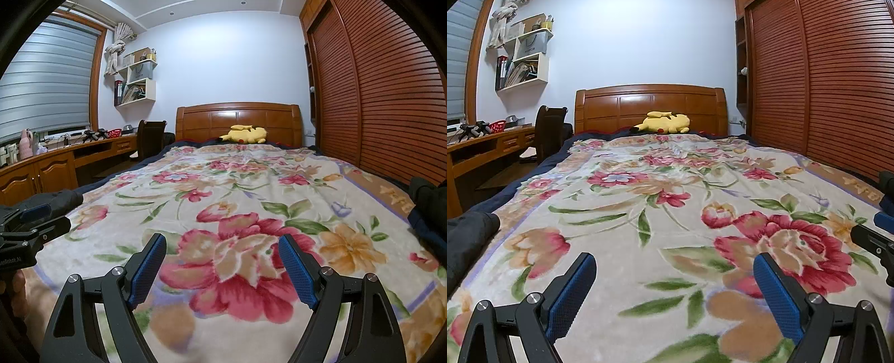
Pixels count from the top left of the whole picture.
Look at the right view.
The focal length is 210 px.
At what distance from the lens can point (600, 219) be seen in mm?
415

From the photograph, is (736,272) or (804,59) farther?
(804,59)

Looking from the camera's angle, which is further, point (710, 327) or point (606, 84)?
point (606, 84)

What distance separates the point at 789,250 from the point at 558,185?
27.14 inches

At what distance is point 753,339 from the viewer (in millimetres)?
148

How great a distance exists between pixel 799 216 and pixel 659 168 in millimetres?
550

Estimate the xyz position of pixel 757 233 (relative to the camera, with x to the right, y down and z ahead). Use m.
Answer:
(0.167, 0.097, 0.363)

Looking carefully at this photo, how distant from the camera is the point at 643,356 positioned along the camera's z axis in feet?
0.458

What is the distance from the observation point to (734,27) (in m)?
1.730

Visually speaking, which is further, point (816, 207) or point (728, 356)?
point (816, 207)

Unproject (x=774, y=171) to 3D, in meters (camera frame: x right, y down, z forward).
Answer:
(0.421, -0.046, 0.767)

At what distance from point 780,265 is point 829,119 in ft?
3.191

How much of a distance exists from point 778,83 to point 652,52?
1195mm

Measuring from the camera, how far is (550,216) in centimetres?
41.6

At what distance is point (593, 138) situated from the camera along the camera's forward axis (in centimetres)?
156.2

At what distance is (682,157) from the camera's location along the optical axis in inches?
40.84

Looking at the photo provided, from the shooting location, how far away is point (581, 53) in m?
1.616
